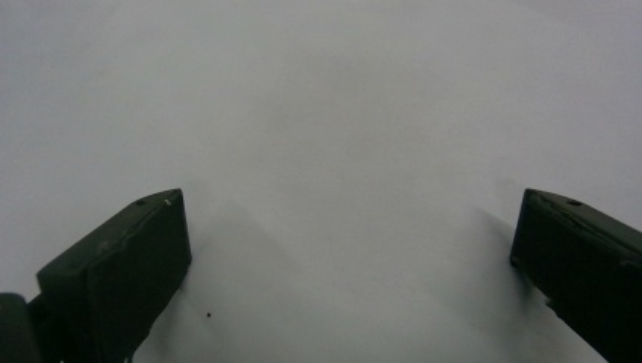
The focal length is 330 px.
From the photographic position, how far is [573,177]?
106 mm

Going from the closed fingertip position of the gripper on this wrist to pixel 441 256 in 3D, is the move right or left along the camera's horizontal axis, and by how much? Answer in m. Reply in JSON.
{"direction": "right", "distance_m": 0.026}

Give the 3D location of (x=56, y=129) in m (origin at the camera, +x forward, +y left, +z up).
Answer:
(0.116, 0.093, 0.018)

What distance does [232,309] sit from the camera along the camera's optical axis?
0.09 m

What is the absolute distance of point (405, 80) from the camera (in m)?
0.12

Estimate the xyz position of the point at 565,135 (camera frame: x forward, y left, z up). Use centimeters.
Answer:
(11.3, -8.5, 1.6)

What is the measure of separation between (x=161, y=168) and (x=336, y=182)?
0.190 feet

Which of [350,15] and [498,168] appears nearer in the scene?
[498,168]

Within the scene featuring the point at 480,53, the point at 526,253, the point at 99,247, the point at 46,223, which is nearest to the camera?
the point at 99,247

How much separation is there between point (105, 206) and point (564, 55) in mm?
176

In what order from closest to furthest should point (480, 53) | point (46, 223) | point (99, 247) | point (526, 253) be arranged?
point (99, 247), point (526, 253), point (46, 223), point (480, 53)

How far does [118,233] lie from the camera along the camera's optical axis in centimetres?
6.3

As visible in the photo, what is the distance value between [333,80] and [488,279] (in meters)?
0.08

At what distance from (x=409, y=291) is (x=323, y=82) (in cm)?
7.9

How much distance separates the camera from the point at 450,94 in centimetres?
12.1

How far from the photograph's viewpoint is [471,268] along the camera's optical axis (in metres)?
0.09

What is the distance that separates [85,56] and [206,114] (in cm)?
6.0

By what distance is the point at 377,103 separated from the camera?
0.392 feet

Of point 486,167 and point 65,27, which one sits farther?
point 65,27

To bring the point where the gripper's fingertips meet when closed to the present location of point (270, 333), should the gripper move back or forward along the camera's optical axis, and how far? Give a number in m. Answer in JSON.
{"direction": "back", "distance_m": 0.025}

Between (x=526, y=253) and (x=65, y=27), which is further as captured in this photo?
(x=65, y=27)

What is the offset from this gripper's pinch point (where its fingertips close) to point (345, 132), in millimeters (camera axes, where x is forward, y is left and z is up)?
(2, 0, 23)

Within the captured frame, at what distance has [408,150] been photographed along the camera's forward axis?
4.37 inches

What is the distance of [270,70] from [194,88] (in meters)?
0.03

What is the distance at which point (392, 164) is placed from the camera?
4.28 inches

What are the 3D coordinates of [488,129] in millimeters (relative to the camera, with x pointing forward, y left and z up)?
(114, -59, 18)

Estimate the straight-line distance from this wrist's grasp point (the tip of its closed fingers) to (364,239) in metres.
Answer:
0.02
